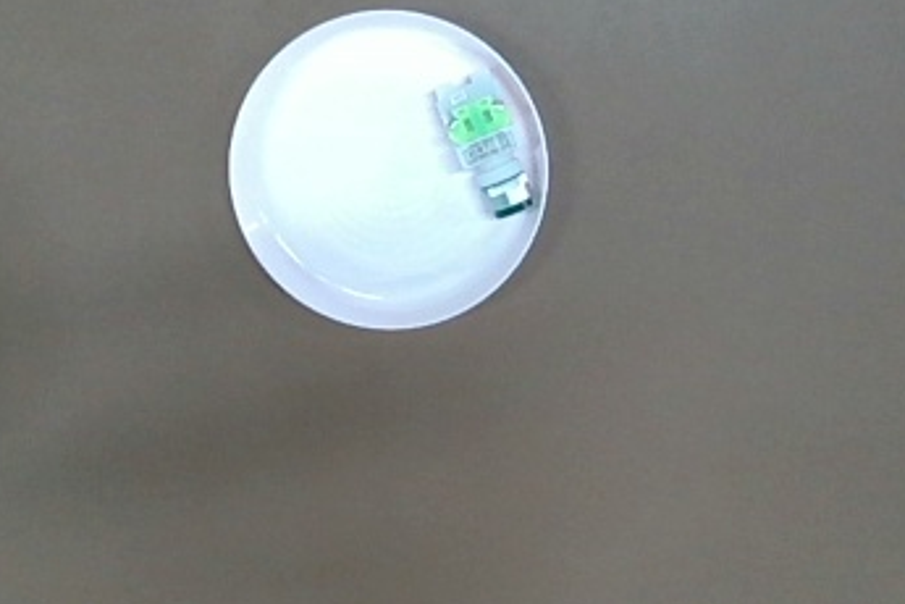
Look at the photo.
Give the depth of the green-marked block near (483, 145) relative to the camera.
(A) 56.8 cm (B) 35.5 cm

(A) 56.8 cm

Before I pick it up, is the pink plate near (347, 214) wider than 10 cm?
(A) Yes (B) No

(A) Yes

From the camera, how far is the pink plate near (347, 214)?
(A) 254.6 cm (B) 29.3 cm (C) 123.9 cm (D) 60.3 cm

(D) 60.3 cm

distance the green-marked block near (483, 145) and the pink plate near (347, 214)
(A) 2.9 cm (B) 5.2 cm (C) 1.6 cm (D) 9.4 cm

(D) 9.4 cm

